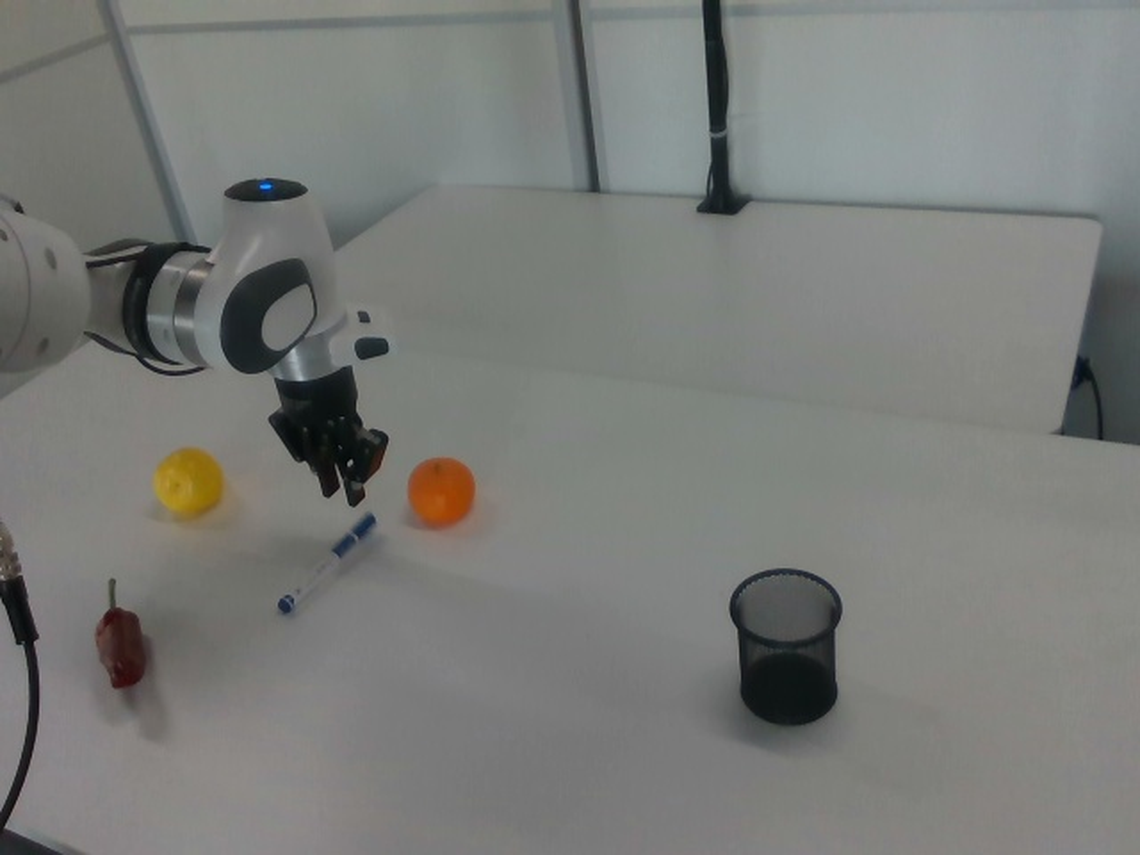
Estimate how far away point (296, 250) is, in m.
0.94
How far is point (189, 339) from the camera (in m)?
0.89
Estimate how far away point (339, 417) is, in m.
1.07
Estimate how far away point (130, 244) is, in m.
0.94
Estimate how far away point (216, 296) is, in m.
0.88
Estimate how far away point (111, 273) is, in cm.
89.7
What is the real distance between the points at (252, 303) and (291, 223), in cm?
8.9
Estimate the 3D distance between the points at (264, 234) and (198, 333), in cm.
10.2
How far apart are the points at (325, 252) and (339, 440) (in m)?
0.21
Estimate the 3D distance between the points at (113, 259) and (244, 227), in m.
0.11
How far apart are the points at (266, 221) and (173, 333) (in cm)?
12.2
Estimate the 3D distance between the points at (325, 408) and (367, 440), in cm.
5.5
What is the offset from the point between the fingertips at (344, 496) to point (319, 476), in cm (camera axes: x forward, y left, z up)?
-1.9, 2.2, 2.2
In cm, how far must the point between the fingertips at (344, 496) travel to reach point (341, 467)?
5.9
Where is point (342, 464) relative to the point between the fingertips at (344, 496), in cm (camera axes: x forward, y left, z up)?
-5.9, -1.1, 3.6
